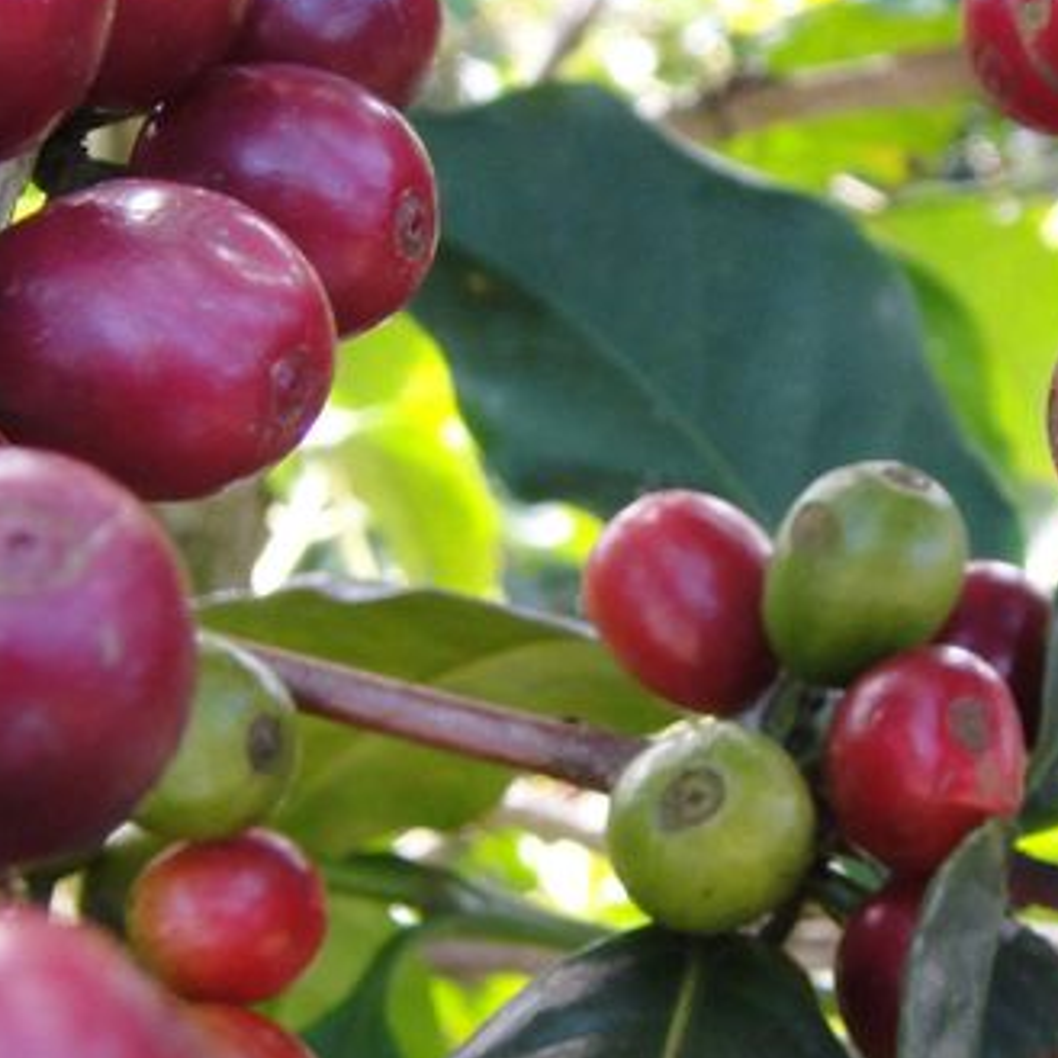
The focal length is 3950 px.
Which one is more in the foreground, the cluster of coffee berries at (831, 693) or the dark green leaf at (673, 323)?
the cluster of coffee berries

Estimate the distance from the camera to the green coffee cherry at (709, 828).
215 mm

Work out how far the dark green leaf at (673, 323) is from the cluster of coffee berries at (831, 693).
60 mm

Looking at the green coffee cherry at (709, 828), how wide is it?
11 mm

